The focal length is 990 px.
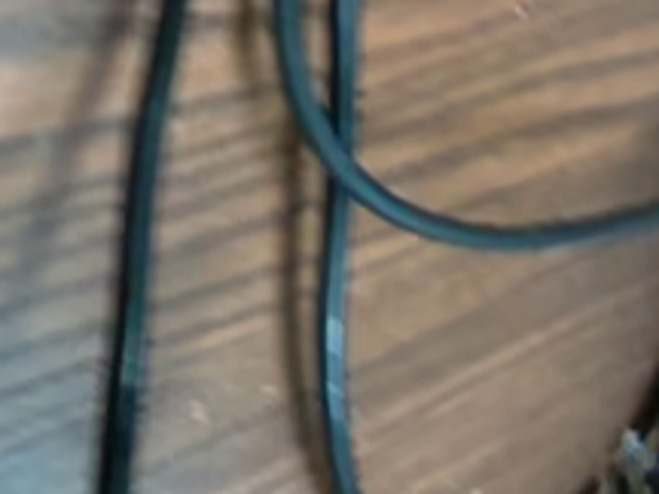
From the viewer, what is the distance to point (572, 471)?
0.777 feet

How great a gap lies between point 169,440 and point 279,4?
0.07 metres

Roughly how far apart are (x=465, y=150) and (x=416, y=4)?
0.03 m

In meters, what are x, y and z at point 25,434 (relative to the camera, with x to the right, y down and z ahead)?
(-0.043, 0.027, 0.139)

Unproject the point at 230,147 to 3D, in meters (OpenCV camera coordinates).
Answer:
(-0.015, -0.015, 0.145)

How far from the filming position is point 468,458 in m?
0.21

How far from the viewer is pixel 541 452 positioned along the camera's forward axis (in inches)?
8.92

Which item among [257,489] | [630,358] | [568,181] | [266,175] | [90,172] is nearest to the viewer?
[90,172]

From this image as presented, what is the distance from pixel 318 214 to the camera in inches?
6.35

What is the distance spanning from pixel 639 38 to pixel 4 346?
0.14 metres

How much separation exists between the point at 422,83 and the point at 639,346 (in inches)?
3.92

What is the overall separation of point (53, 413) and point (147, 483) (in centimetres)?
2.4

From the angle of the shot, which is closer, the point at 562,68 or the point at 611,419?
the point at 562,68

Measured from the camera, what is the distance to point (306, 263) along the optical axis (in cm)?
16.3

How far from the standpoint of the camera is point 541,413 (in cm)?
22.2

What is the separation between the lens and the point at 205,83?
13.9cm

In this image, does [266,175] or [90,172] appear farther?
[266,175]

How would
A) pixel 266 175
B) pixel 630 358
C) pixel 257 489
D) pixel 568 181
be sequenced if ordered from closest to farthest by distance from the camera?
1. pixel 266 175
2. pixel 257 489
3. pixel 568 181
4. pixel 630 358

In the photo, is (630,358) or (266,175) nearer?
(266,175)

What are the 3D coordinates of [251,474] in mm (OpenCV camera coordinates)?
(-14, 38, 171)

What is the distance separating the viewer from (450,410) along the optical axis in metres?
0.20

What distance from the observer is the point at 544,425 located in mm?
224

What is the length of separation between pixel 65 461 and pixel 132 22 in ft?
0.21
